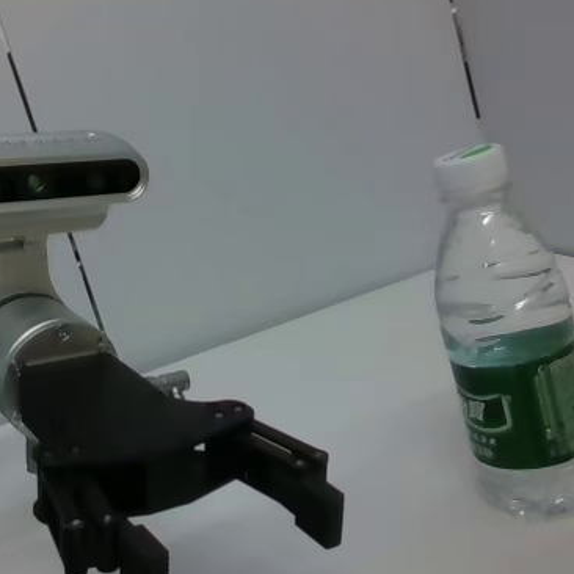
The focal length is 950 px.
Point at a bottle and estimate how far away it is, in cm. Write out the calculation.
Position in the image: (513, 361)
Edges: (470, 150), (548, 515)
Size in pixels = √((548 - 470)² + (515 - 150)²) = 373 px
True size ≈ 17.9 cm
Distance = focal length × true size / size in pixels = 950 × 17.9 / 373 = 45.6 cm
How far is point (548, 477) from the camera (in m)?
0.451
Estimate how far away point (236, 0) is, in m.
0.848
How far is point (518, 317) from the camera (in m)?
0.433
